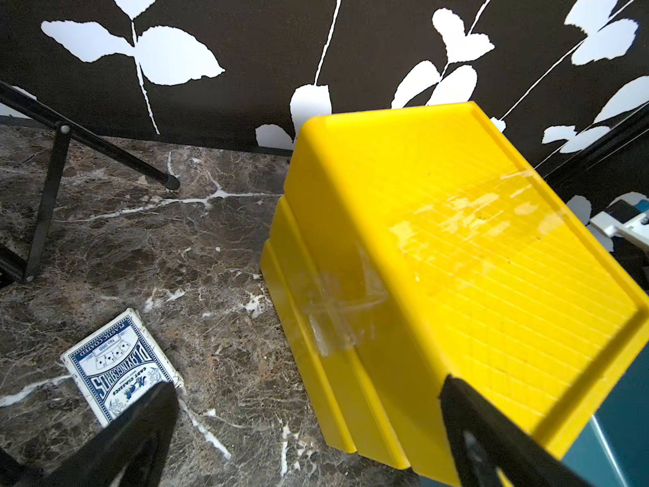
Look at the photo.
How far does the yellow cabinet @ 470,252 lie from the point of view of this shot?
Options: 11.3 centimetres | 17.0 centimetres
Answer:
17.0 centimetres
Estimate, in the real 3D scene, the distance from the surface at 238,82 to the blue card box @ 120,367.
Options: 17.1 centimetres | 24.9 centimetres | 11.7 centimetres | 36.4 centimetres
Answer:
36.4 centimetres
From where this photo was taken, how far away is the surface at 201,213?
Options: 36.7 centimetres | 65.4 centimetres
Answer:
36.7 centimetres
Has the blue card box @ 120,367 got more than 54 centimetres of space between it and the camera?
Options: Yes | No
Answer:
No
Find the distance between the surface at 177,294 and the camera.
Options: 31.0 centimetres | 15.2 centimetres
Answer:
31.0 centimetres
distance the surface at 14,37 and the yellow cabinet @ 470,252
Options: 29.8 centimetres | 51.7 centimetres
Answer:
51.7 centimetres
